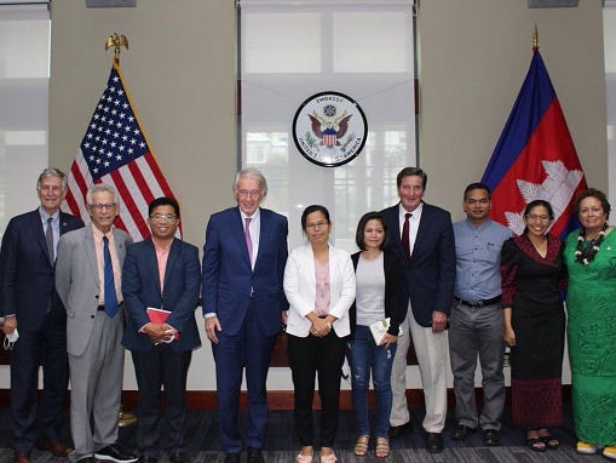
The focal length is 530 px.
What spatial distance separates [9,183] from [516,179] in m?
3.85

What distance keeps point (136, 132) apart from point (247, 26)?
1.22 meters

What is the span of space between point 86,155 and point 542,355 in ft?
10.6

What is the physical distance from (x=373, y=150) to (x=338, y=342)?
1.78 metres

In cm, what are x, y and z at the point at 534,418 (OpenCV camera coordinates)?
(130, 108, 300)

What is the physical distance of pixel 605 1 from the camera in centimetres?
401

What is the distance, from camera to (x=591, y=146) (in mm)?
3967

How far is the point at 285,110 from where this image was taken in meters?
4.05

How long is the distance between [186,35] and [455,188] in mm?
2368

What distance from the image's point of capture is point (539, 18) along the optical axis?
4.01m

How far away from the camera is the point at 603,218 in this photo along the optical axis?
2941mm

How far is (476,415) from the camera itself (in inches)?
127

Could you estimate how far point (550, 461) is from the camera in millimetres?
2848

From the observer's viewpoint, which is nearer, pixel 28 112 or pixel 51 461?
pixel 51 461

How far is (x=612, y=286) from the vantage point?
2.89 m

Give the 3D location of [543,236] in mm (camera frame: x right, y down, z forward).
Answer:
(1389, 32, 3062)

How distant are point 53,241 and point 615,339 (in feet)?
10.5

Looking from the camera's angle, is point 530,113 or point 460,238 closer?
point 460,238

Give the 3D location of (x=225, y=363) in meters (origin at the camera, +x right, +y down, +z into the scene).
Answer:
(-0.44, 0.71, 2.84)

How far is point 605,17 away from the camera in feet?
13.4
